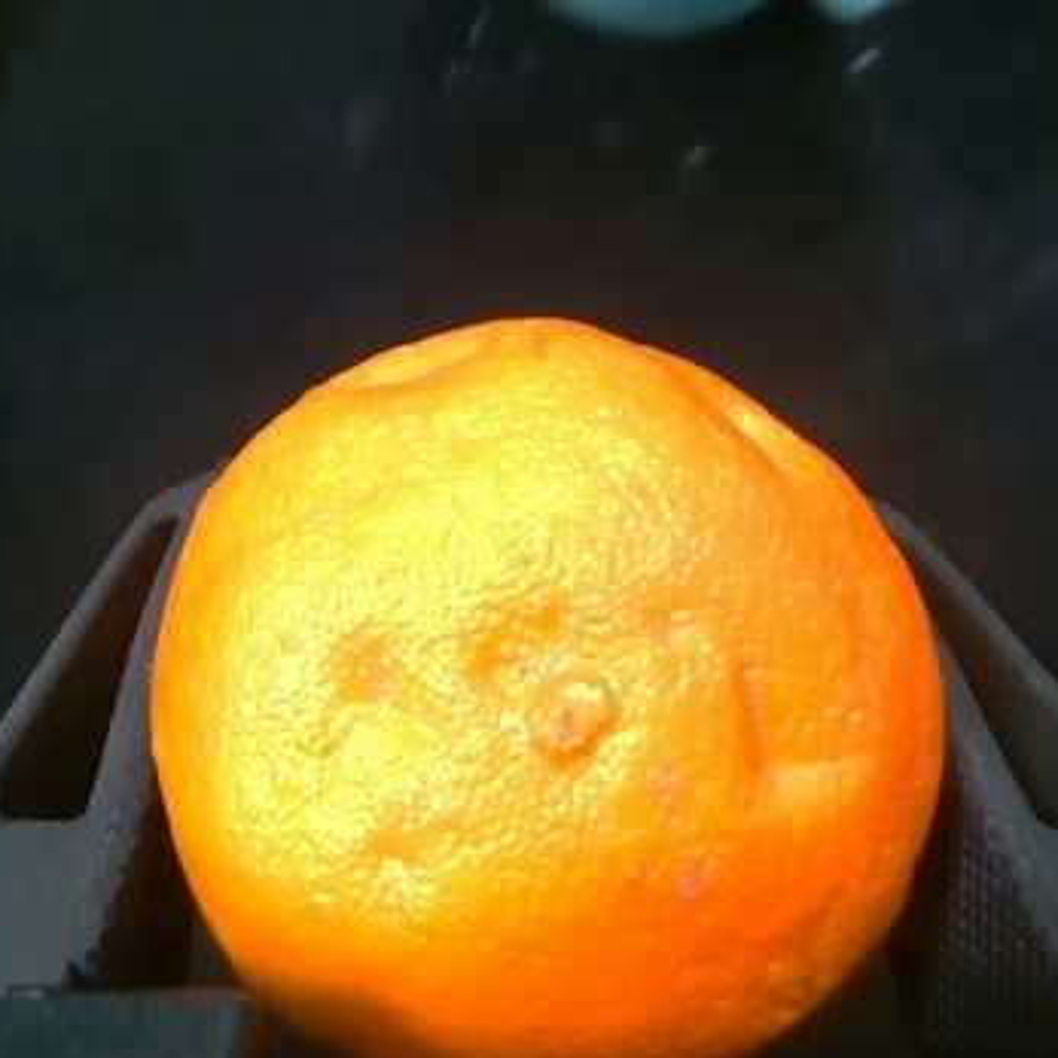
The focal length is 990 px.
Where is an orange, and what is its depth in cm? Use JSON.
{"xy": [550, 727], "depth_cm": 6.6}
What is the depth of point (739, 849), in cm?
6.6
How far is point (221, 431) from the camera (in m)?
0.17
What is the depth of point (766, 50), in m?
0.18
